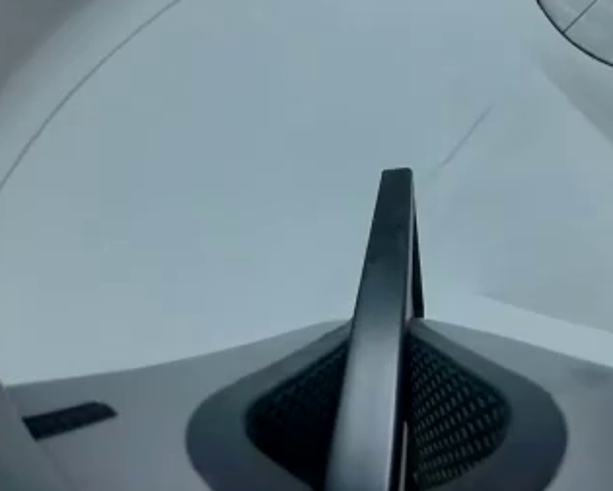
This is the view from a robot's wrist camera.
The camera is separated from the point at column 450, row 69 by 75.4 cm.
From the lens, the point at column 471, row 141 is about 74.0 cm away.
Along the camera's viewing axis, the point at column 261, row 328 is 80.6 cm out.
